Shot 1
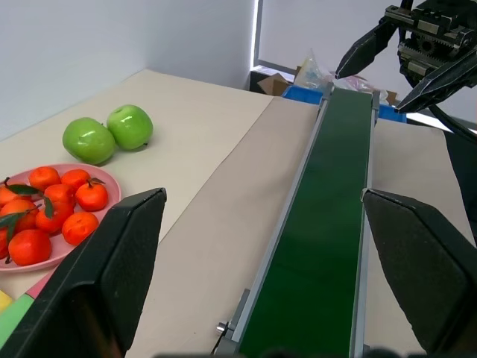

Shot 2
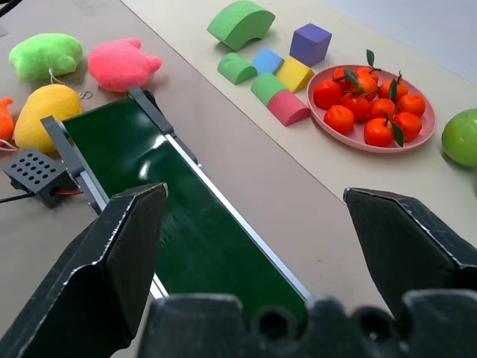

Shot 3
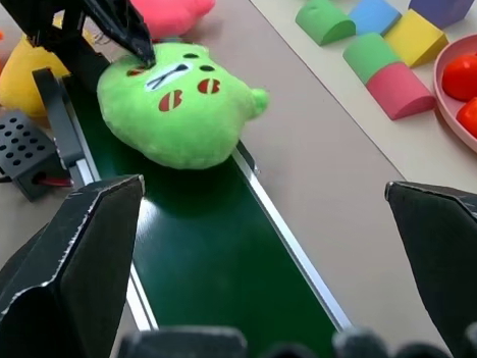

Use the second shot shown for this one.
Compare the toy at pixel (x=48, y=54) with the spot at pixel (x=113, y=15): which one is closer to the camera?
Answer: The toy at pixel (x=48, y=54).
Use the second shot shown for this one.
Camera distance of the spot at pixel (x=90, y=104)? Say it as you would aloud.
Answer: Forty-five centimetres.
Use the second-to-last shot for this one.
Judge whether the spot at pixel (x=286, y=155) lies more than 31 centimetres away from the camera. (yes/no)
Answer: Yes.
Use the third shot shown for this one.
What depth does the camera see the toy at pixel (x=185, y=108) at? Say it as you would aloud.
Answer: Twenty-three centimetres.
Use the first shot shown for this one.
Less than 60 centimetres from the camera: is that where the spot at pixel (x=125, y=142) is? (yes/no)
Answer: Yes.
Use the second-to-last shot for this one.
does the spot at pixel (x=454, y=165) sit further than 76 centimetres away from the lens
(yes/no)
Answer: No.
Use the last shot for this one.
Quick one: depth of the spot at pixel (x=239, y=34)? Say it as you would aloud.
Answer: Forty-five centimetres.
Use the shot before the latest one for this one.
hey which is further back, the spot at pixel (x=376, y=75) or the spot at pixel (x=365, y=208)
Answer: The spot at pixel (x=376, y=75).
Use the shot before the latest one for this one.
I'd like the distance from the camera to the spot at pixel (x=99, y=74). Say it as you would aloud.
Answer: Forty-three centimetres.
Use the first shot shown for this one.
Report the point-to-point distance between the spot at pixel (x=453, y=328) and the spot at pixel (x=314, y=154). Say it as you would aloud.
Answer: Thirty-six centimetres.
